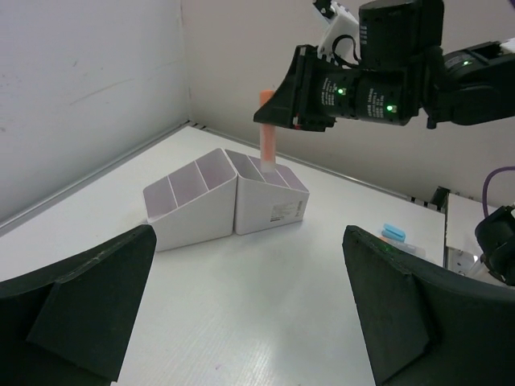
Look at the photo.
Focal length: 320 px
Q1. Check the distance from my fingertips to the marker at x=268, y=141. In centimetres, please.
A1. 31 centimeters

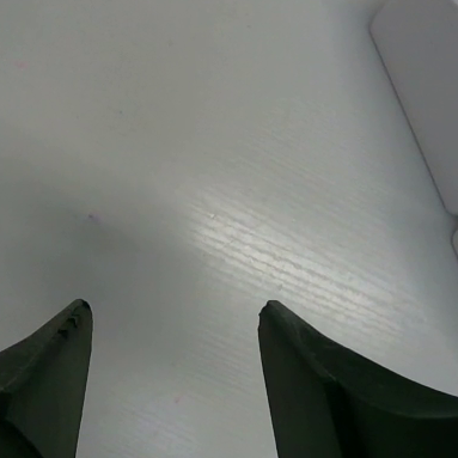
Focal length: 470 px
Q2. Check the distance from my fingertips to the white plastic organiser at x=439, y=90. In centimetres, please.
A2. 21 centimeters

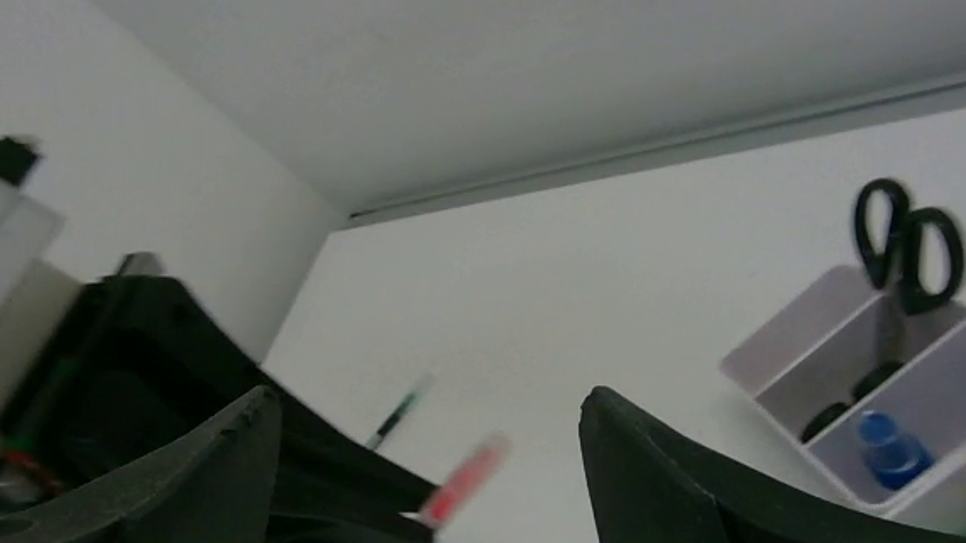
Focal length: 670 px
Q3. Check the distance from my fingertips to the organiser at x=812, y=371. In centimetres, please.
A3. 28 centimeters

